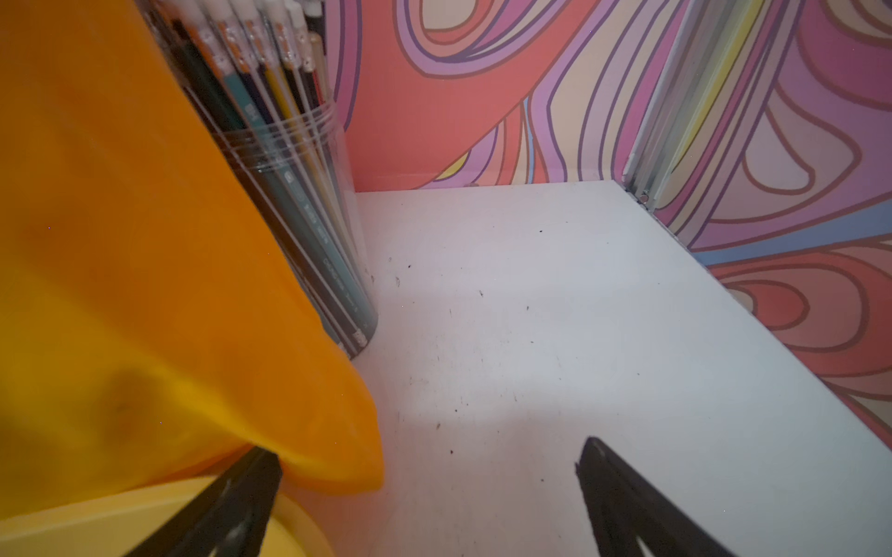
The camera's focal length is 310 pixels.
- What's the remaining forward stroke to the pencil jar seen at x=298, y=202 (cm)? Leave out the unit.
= 8.7
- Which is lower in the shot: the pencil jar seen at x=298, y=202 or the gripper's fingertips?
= the gripper's fingertips
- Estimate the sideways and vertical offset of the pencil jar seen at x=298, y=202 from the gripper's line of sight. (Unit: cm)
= left 6.5, up 5.1
